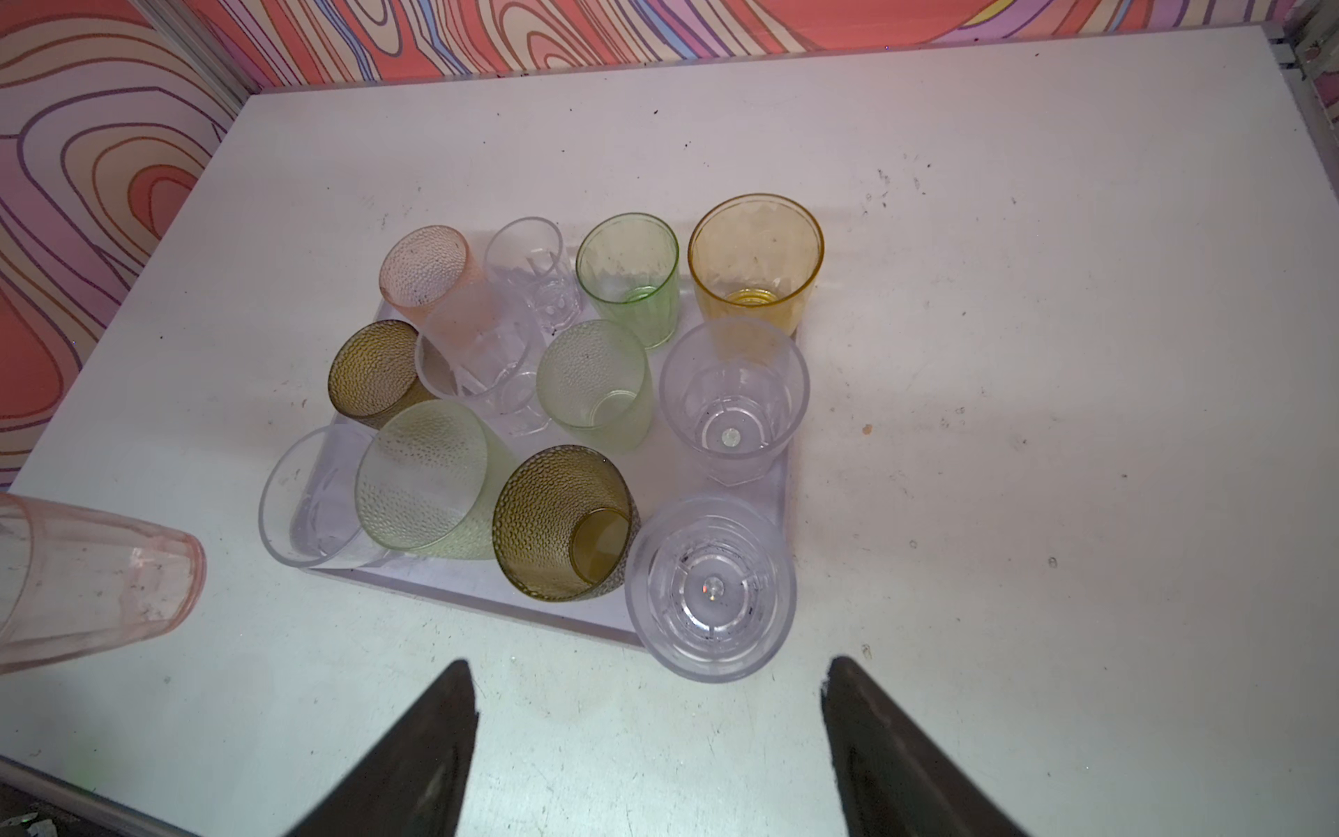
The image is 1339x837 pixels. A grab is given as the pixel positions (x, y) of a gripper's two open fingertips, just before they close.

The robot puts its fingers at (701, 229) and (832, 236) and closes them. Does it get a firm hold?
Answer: No

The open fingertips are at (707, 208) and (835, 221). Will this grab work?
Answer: No

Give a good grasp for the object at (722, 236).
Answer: [[686, 316], [818, 321]]

